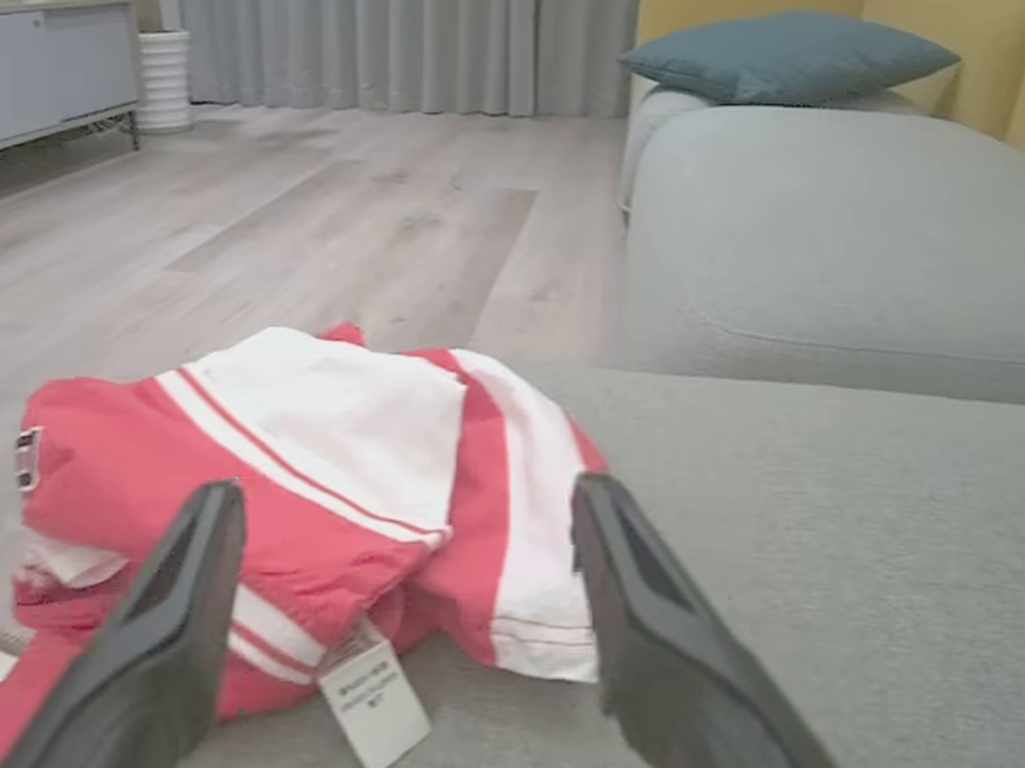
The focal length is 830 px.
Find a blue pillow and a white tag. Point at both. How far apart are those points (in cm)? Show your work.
Blue pillow: pixel (799, 57), depth ~ 156.3 cm
White tag: pixel (368, 690), depth ~ 26.1 cm
Difference in the image plane ~ 110.6 cm
Depth difference = 156.3 - 26.1 = 130.2 cm
Total distance = sqrt(difference in the image plane**2 + depth difference**2) = sqrt(110.6**2 + 130.2**2) = 170.8 cm
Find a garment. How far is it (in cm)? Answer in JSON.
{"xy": [406, 460], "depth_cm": 31.9}
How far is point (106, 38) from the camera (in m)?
2.751
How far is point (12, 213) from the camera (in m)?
2.269
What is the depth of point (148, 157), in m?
2.885
